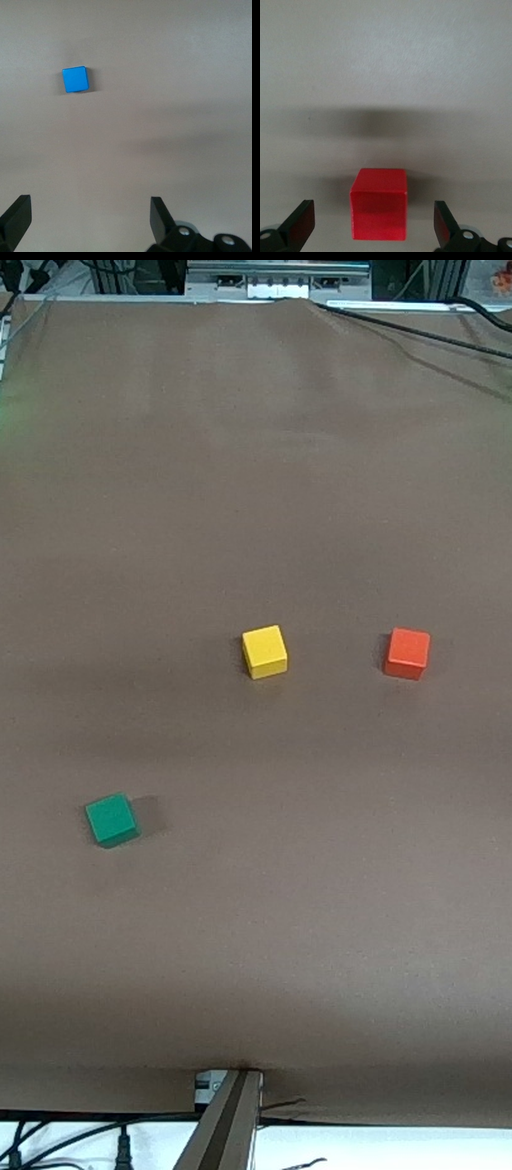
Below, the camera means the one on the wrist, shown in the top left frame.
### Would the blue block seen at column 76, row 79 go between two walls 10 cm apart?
Yes

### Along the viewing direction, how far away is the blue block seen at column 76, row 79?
Its depth is about 16.9 in.

